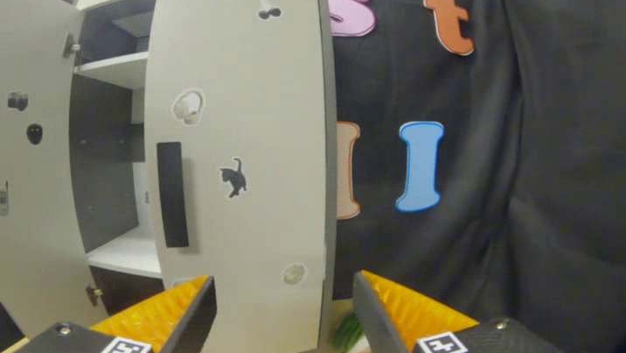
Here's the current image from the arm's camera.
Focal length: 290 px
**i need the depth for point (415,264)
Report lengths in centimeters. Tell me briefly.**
About 91.9cm from the camera.

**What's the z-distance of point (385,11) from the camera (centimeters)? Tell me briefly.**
The depth is 72.5cm.

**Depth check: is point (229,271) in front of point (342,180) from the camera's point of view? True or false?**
true

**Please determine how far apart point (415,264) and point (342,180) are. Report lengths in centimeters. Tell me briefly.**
About 46.3cm.

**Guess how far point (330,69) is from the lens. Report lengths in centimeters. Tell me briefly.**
The depth is 40.8cm.

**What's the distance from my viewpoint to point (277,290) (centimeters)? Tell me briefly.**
The camera is 45.3cm from point (277,290).

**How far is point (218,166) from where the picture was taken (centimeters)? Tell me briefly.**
Its depth is about 39.8cm.

